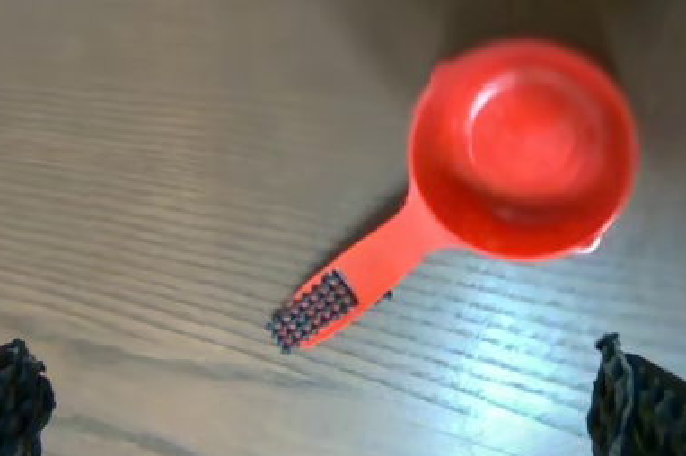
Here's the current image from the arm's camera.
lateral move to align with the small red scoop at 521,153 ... right by 6.4 centimeters
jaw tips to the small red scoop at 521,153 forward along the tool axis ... 10.2 centimeters
